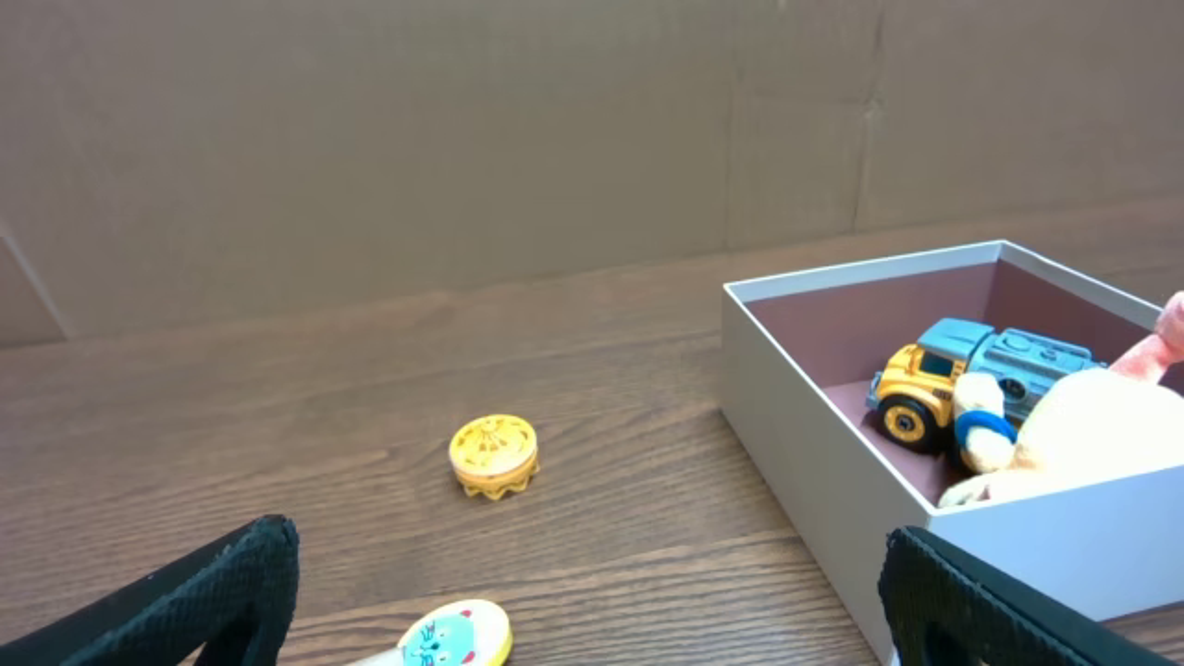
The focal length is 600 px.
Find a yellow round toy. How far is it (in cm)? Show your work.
Location: (494, 444)
Opposite edges: (450, 456), (537, 456)
Apparent span = 537 - 450 = 87 px
Actual span ~ 4.9 cm
Distance from the camera = focal length * actual span / apparent span = 600 * 4.9 / 87 = 33.8 cm
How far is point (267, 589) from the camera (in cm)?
8.6
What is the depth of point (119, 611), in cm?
6.3
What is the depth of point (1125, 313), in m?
0.307
